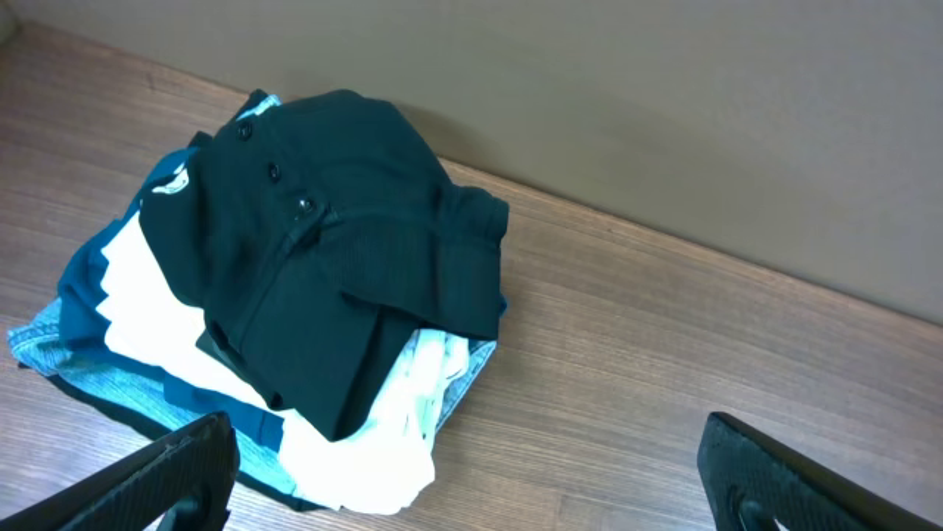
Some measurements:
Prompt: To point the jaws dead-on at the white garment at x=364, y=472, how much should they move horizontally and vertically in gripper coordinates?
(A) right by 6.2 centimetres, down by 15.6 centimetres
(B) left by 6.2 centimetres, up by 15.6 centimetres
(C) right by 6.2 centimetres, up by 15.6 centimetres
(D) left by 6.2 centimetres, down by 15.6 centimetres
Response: D

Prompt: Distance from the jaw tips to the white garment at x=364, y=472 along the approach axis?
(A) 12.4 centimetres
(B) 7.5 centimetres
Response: A

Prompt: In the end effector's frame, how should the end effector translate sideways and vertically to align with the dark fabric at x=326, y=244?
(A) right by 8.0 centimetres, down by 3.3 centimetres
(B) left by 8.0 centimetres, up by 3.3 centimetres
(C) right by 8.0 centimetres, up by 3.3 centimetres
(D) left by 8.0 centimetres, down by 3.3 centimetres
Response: D

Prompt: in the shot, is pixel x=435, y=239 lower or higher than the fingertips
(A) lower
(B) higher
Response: B

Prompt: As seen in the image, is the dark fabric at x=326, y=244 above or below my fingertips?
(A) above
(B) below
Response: A

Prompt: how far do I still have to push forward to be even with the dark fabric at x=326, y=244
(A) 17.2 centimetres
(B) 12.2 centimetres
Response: A

